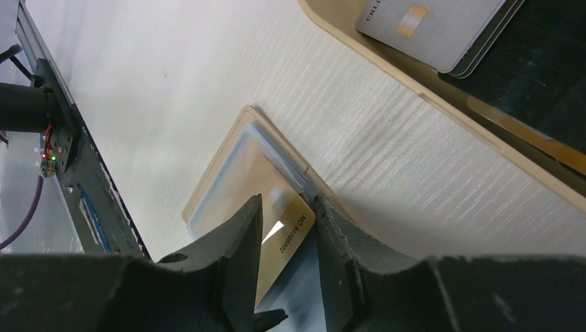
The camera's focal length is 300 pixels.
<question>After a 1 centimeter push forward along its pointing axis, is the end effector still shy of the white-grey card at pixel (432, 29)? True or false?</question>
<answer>true</answer>
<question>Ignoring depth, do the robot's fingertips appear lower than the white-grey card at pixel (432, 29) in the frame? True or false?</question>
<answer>true</answer>
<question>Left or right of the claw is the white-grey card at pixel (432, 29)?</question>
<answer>right</answer>
